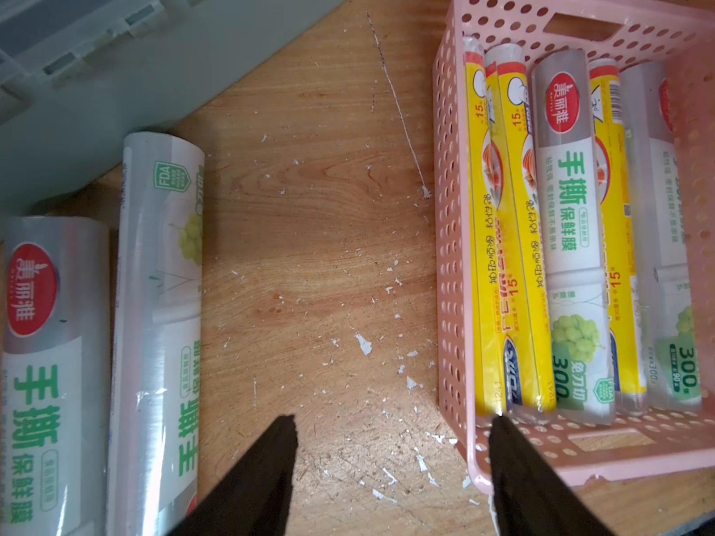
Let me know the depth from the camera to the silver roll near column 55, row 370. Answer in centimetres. The camera is 20.5 cm from the silver roll near column 55, row 370.
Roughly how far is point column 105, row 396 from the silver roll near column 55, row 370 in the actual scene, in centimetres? It's about 3.3 cm.
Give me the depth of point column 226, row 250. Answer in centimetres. Approximately 26.1 cm.
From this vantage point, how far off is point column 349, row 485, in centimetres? It's roughly 25.4 cm from the lens.
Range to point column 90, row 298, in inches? Depth: 8.7 in.
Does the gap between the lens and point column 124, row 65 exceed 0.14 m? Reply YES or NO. YES
